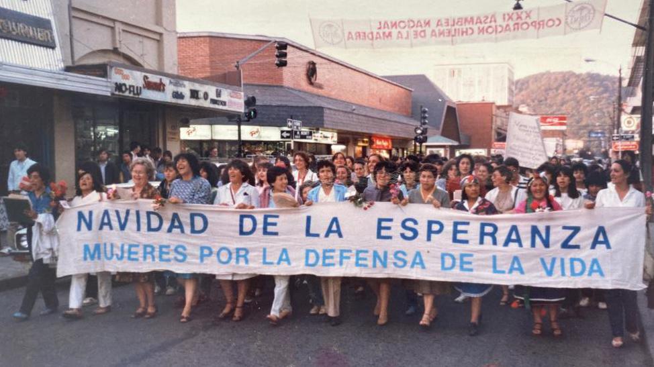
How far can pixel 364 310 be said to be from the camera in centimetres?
654

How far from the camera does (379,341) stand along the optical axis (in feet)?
17.9

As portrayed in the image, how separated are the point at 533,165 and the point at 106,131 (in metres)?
10.6

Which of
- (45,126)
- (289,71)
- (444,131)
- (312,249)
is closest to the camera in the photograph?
(312,249)

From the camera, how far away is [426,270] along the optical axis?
5.81 metres

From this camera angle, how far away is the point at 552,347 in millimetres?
5285

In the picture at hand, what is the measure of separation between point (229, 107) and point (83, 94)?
5.39 metres

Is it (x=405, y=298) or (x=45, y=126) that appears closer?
(x=405, y=298)

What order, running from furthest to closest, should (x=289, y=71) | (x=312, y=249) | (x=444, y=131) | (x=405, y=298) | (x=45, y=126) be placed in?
1. (x=444, y=131)
2. (x=289, y=71)
3. (x=45, y=126)
4. (x=405, y=298)
5. (x=312, y=249)

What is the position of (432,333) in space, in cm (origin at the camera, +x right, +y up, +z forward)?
(105, -149, 571)

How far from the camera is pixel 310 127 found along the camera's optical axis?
27422 millimetres

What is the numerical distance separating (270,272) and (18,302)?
3.27 meters

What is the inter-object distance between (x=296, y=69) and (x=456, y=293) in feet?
76.6

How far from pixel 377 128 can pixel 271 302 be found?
28.0 metres

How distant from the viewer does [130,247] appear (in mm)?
6234

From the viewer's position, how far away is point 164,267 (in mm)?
6191

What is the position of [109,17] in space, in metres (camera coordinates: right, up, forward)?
(-5.44, 4.16, 14.41)

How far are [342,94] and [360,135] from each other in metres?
3.51

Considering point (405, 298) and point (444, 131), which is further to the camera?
point (444, 131)

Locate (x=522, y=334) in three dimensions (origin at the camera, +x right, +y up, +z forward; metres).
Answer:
(1.93, -1.50, 5.70)

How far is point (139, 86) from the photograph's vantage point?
13.3m

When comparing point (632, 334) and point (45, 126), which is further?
point (45, 126)

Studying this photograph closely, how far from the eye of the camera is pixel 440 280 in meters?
5.79
